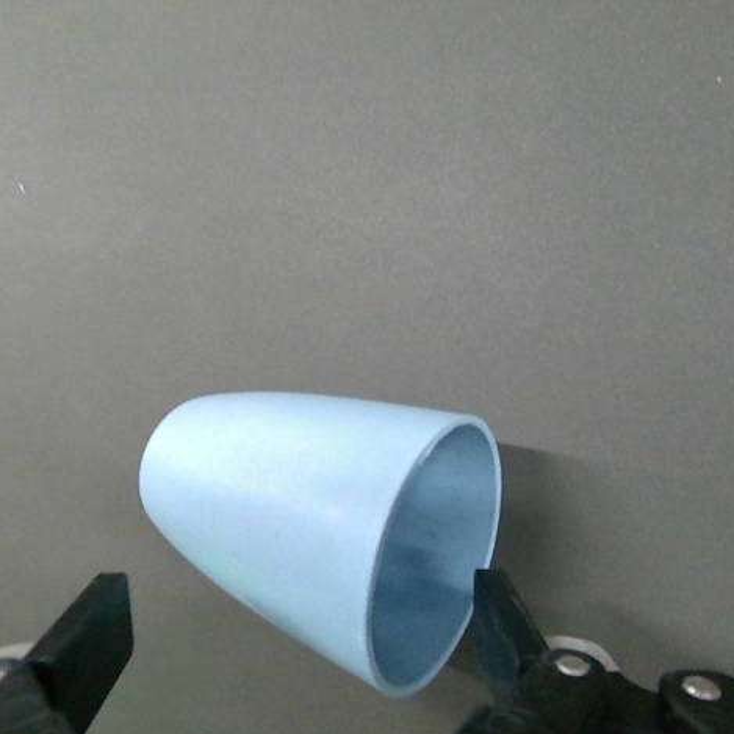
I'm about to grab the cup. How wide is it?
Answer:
68 millimeters.
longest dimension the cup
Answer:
110 millimeters.
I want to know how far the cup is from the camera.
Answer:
146 millimeters.
